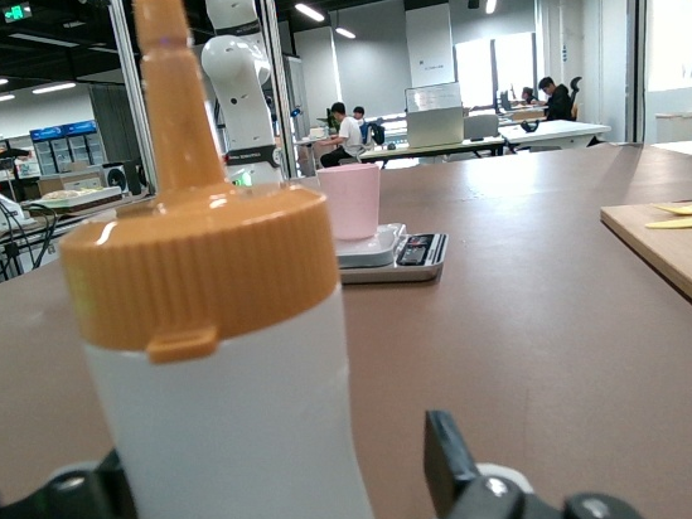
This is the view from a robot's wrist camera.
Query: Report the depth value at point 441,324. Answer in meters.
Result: 0.408 meters or so.
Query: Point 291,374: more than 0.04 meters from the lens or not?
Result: yep
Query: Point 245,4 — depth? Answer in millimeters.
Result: It's about 1097 millimeters away.
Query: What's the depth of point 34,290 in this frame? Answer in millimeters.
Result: That's 680 millimeters.
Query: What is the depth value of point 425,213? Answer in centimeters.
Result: It's 87.5 centimeters away.
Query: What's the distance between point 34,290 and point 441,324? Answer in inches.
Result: Looks like 23.2 inches.
